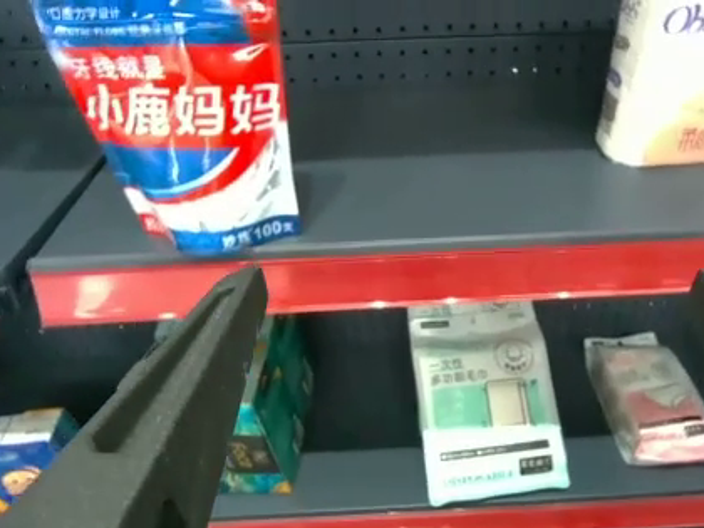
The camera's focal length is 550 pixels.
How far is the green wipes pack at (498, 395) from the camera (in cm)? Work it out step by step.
Physical span ≈ 16.8 cm
Edges: (419, 407), (552, 388)
Span in pixels = √((552 - 419)² + (407 - 388)²) = 134 px
Distance from the camera = focal length × physical span / span in pixels = 550 × 16.8 / 134 = 69.0 cm
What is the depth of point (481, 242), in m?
0.376
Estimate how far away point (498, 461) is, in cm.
65.8
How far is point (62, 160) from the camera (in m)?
0.497
